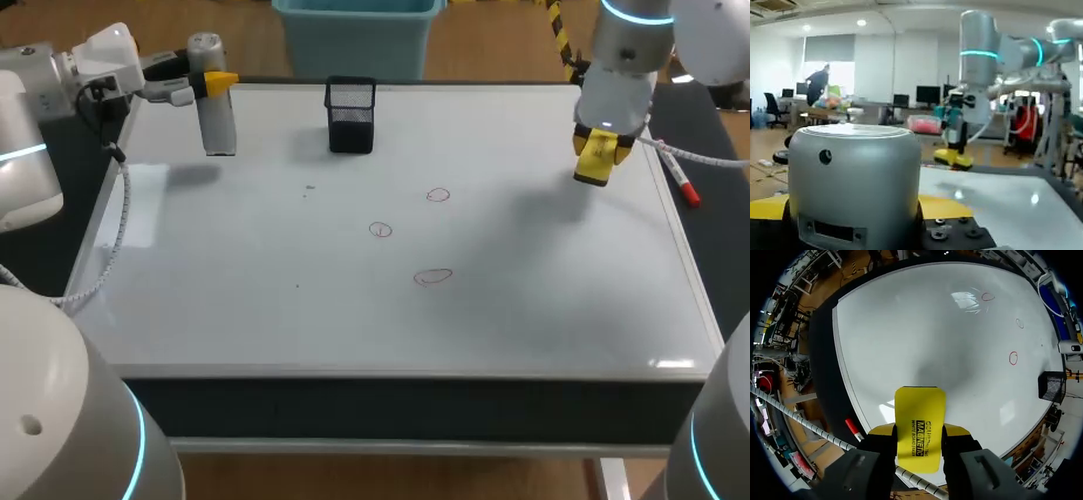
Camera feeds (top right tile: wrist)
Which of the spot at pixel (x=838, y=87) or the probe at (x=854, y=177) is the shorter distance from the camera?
That would be the probe at (x=854, y=177).
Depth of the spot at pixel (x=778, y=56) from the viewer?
Roughly 4.91m from the viewpoint.
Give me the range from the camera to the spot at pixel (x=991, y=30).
It's roughly 0.54m from the lens.
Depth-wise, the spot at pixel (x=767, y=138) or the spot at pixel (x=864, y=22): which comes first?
Pretty sure it's the spot at pixel (x=767, y=138).
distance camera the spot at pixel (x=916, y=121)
It's roughly 1.74m from the lens.
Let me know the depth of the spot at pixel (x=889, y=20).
The spot at pixel (x=889, y=20) sits about 4.41m away.
